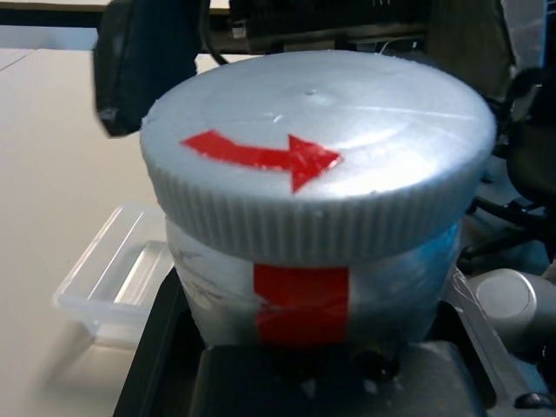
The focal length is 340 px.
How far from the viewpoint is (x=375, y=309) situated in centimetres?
6.4

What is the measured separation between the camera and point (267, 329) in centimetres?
6.6

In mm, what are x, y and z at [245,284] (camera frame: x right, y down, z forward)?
(-6, 14, 63)

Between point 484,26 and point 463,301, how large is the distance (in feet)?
0.263

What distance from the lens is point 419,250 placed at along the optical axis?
60 mm

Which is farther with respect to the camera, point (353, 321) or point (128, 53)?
point (128, 53)

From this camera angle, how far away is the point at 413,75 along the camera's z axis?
0.074 meters

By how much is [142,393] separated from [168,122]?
5.4 centimetres

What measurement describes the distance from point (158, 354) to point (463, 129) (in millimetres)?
76

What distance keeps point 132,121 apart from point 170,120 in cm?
4.0

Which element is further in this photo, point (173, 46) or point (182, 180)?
point (173, 46)

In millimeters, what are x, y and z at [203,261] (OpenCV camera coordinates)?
(-14, 10, 64)

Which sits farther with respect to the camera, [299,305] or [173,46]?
[173,46]

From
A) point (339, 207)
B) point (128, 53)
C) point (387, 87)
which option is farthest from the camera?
point (128, 53)

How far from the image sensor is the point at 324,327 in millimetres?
64

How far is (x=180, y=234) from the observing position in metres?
0.065

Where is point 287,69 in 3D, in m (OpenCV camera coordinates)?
(0.002, -0.032, 0.078)

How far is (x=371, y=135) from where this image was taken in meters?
0.058

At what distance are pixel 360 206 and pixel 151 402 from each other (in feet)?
0.183

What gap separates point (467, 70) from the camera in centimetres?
11.1

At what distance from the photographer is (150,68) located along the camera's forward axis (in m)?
0.107

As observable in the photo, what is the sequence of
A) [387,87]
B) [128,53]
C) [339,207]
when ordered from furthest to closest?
1. [128,53]
2. [387,87]
3. [339,207]

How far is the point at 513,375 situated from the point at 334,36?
0.133 m
